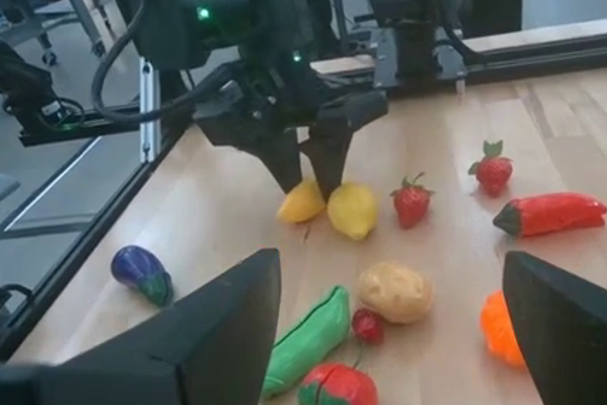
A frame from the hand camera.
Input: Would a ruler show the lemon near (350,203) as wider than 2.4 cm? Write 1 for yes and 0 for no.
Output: 1
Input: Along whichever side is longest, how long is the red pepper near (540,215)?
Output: 8.8 cm
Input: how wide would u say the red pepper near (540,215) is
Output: 2.8 cm
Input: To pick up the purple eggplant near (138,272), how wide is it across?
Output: 3.0 cm
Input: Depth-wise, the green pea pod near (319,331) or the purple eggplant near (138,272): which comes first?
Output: the green pea pod
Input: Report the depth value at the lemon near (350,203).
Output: 40.9 cm
